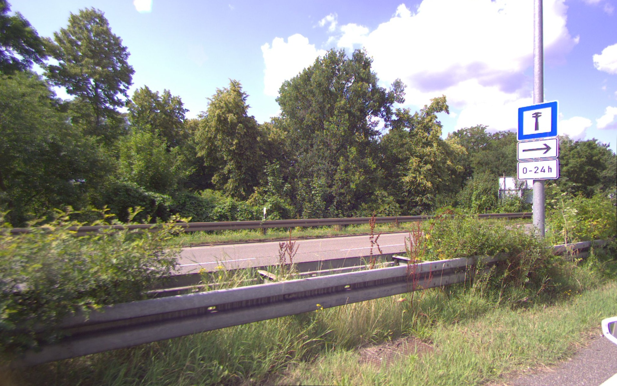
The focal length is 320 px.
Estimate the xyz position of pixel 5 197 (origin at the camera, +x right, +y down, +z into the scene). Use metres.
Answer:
(-10.87, 0.06, 11.27)

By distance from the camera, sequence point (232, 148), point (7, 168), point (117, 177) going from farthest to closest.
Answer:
1. point (232, 148)
2. point (117, 177)
3. point (7, 168)

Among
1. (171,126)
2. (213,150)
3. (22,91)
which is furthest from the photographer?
(171,126)

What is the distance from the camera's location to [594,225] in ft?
20.5

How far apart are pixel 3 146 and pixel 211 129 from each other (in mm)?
16542

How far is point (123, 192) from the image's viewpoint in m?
14.0

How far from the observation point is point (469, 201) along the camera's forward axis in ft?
91.4

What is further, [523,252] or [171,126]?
[171,126]

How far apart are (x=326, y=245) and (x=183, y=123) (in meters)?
39.0

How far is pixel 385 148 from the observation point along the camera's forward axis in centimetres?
3150

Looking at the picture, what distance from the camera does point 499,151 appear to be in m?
59.7

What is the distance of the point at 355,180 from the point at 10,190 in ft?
72.2

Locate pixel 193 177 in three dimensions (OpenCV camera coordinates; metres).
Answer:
(-11.94, -1.73, 32.15)

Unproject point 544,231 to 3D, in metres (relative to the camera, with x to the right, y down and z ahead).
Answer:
(4.69, 0.70, 6.36)

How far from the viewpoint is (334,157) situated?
98.1 ft

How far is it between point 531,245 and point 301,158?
32.5 meters

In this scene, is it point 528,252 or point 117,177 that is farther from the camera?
point 117,177

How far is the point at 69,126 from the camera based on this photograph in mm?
12180

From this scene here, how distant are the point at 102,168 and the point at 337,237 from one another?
10.5 metres

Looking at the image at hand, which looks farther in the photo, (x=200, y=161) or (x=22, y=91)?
(x=200, y=161)

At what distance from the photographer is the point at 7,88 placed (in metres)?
10.7

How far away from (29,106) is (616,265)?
678 inches

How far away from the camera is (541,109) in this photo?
559 centimetres
